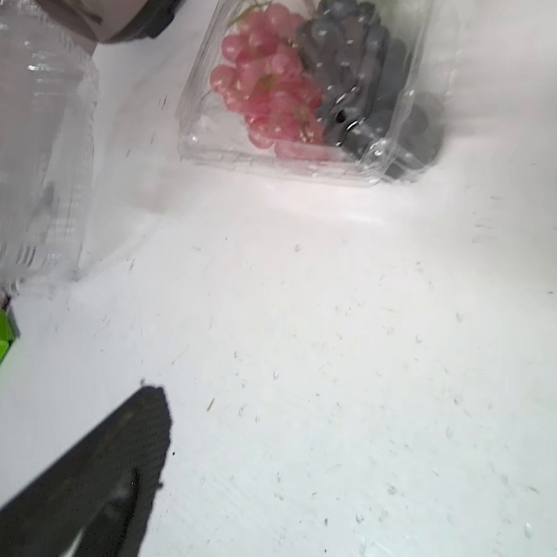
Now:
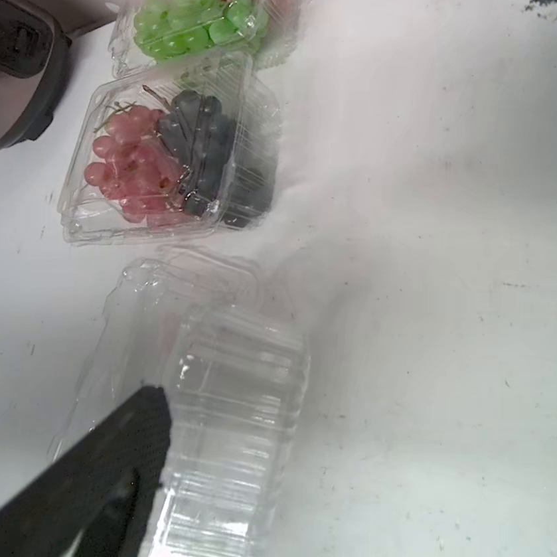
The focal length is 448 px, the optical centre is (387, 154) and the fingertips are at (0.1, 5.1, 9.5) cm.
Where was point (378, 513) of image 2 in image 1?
out of view
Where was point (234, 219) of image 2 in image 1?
[389, 167]
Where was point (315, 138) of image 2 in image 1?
[510, 75]
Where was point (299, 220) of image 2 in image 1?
[476, 186]
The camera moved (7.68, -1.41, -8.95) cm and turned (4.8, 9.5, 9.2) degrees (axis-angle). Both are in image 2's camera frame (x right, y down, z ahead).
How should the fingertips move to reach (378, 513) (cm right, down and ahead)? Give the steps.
Same point in image 1: out of view, so can't triangulate
Estimated depth: about 24.1 cm
Right of the camera: about -0.5 cm
Down from the camera: about 18.1 cm
Offset = (right, down, depth) - fingertips = (-0.5, 18.1, 24.1) - (0.1, 5.1, 9.5) = (-0.6, 13.0, 14.6) cm
Between the fingers? no
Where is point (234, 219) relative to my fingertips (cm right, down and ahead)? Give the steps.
Same point in image 1: (389, 167)
Lens distortion: small
With the camera's turn undone = (389, 167) rotated by (-4.8, -9.5, -9.2) degrees = (319, 211)
Parallax in x = 319 - 234 = 85 px
Pixels from centre = 319 - 387 = -68 px
Depth = (focal length * move right - pixels from centre * move ahead) / parallax = (448 * 7.68 - (-68) * (-8.95)) / 85 = (3440.64 - 608.6) / 85 = 2832.04 / 85 = 33.3 cm
Right of the camera: about -11.4 cm
Down from the camera: about 4.5 cm
Offset = (right, down, depth) - fingertips = (-11.4, 4.5, 33.3) - (0.1, 5.1, 9.5) = (-11.5, -0.6, 23.8) cm
Between the fingers? no
